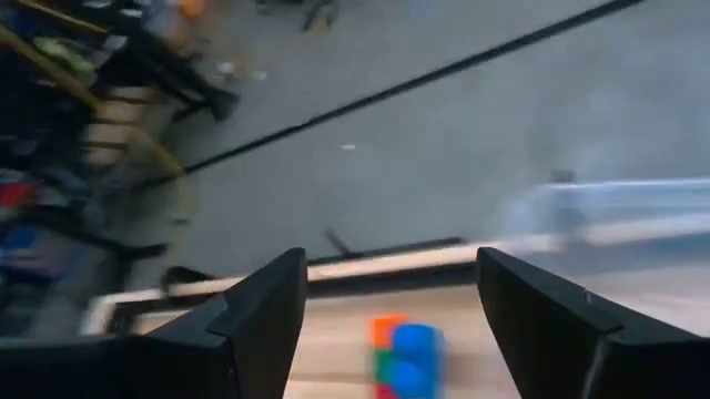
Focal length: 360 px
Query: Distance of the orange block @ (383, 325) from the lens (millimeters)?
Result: 382 mm
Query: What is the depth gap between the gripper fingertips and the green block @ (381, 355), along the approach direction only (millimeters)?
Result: 192 mm
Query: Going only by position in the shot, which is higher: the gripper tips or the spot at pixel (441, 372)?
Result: the gripper tips
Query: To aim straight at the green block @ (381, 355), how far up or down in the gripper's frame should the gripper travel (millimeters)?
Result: 222 mm down
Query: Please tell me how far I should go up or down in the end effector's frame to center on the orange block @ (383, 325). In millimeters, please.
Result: 203 mm down
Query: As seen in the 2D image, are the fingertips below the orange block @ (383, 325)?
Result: no
